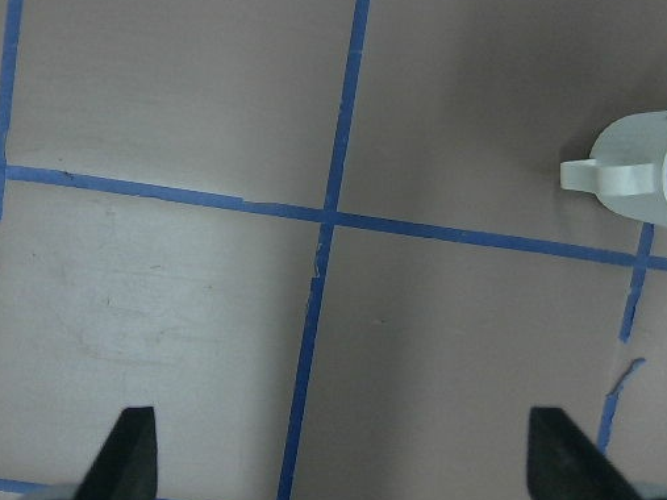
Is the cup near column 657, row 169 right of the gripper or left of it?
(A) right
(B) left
(A) right

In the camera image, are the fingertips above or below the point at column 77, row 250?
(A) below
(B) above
(A) below

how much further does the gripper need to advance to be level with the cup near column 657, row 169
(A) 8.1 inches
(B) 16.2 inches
(A) 8.1 inches

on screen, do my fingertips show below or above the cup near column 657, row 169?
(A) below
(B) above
(A) below

